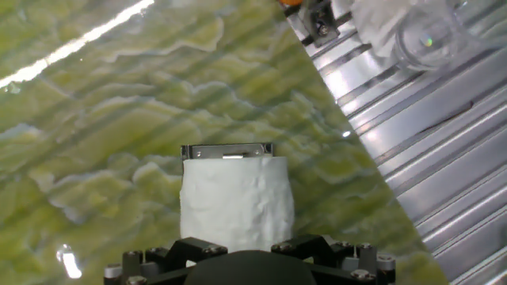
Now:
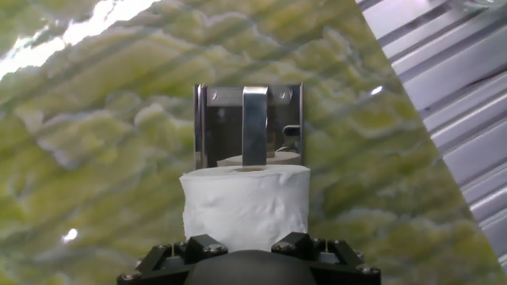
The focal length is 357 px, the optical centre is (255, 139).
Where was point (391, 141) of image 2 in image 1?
[353, 185]
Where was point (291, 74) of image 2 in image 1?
[266, 131]
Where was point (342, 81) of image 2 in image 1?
[309, 136]
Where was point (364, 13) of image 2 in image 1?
[324, 78]
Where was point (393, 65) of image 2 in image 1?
[350, 121]
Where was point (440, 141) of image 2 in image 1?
[393, 184]
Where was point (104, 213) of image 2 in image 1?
[109, 259]
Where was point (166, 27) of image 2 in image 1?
[159, 95]
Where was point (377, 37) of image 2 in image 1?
[336, 98]
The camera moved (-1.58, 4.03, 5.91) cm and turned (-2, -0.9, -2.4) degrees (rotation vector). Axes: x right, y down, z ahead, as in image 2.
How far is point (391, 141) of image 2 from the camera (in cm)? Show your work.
Same point in image 1: (353, 185)
Lens distortion: small
Without the rotation = (353, 185) rotated by (2, 0.9, 2.4) degrees = (357, 177)
Disparity in y = 177 - 141 = 36 px
Pixels from centre = 177 - 139 = 38 px
Depth = (focal length * move down - pixels from centre * move ahead) / disparity = (357 * 4.03 - 38 * 5.91) / 36 = (1438.71 - 224.58) / 36 = 1214.13 / 36 = 33.7 cm
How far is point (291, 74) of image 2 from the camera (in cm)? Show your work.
Same point in image 1: (266, 131)
Lens distortion: small
Without the rotation = (266, 131) rotated by (2, 0.9, 2.4) degrees = (272, 119)
Disparity in y = 119 - 74 = 45 px
Pixels from centre = 119 - 139 = -20 px
Depth = (focal length * move down - pixels from centre * move ahead) / disparity = (357 * 4.03 - (-20) * 5.91) / 45 = (1438.71 - (-118.2)) / 45 = 1556.91 / 45 = 34.6 cm
